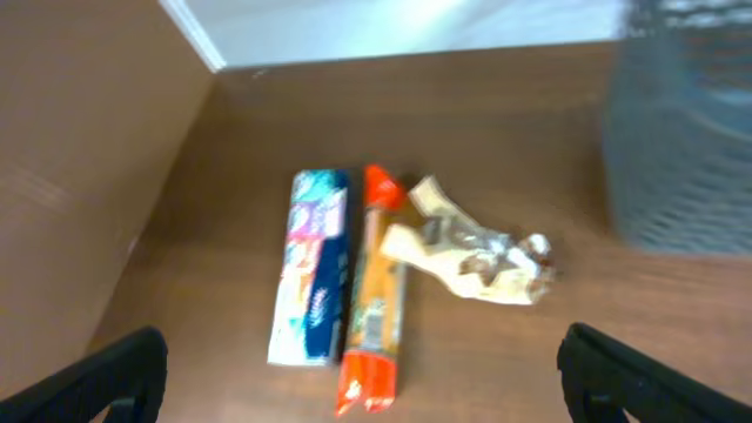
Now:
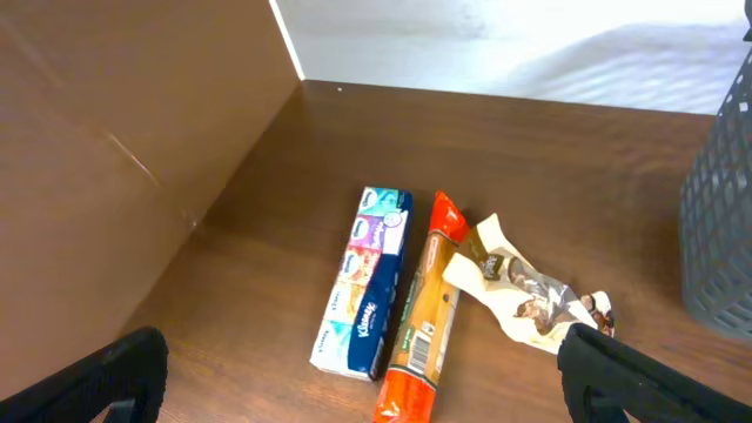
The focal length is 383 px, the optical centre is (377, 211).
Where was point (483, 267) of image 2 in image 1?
[423, 232]
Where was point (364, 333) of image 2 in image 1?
[317, 320]
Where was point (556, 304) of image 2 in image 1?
[499, 254]
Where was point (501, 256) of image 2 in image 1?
[440, 217]
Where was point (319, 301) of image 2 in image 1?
[269, 297]
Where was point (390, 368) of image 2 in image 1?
[347, 350]
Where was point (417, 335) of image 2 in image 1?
[369, 312]
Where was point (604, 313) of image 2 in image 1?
[542, 253]
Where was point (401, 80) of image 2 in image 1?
[321, 52]
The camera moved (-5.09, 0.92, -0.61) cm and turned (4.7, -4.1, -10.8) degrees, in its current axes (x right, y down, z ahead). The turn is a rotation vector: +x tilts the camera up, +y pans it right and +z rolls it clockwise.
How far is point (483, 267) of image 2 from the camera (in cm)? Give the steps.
Same point in image 1: (423, 232)
Lens distortion: small
Without the rotation = (423, 232) rotated by (-4.7, 4.1, 10.8) degrees = (444, 275)
Parallax in x = 444 − 483 = -39 px
Pixels from centre = 444 − 377 = 67 px
Depth = (focal length × move right − pixels from centre × move ahead) ÷ parallax = (383 × (-5.09) − 67 × (-0.61)) ÷ (-39) = (-1949.47 − (-40.87)) ÷ (-39) = -1908.6 ÷ (-39) = 48.9 cm
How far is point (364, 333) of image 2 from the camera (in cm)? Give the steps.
Same point in image 1: (317, 320)
Lens distortion: small
Without the rotation = (317, 320) rotated by (-4.7, 4.1, 10.8) degrees = (321, 342)
Parallax in x = 321 − 364 = -43 px
Pixels from centre = 321 − 377 = -56 px
Depth = (focal length × move right − pixels from centre × move ahead) ÷ parallax = (383 × (-5.09) − (-56) × (-0.61)) ÷ (-43) = (-1949.47 − 34.16) ÷ (-43) = -1983.63 ÷ (-43) = 46.1 cm
